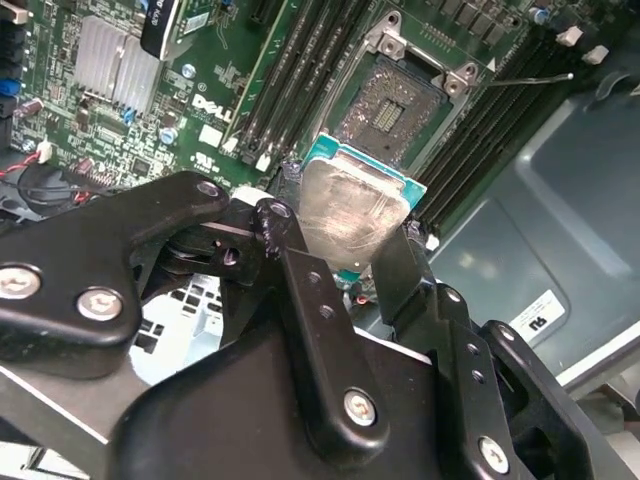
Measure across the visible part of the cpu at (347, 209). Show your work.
Real size ≈ 3.9 cm
Endpoints: (300, 182), (389, 233)
Apparent size = √((389 - 300)² + (233 - 182)²) = 103 px
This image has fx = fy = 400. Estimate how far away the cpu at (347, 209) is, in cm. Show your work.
Depth = focal length × real size / apparent size = 400 × 3.9 / 103 = 15.1 cm
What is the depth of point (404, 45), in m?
0.224
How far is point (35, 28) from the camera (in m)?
0.228
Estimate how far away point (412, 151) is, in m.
0.265
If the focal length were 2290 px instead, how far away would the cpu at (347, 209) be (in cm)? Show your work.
Depth = focal length × real size / apparent size = 2290 × 3.9 / 103 = 86.7 cm
